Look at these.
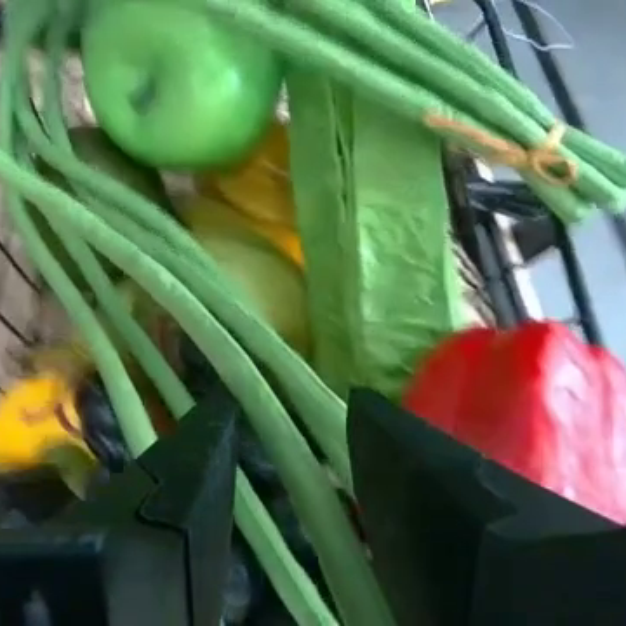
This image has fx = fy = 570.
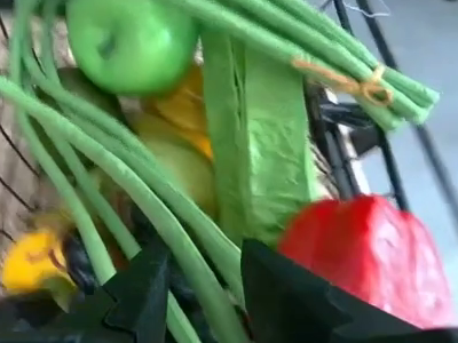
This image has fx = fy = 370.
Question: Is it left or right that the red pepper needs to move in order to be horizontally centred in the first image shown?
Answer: left

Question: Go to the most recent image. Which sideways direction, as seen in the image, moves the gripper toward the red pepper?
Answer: right

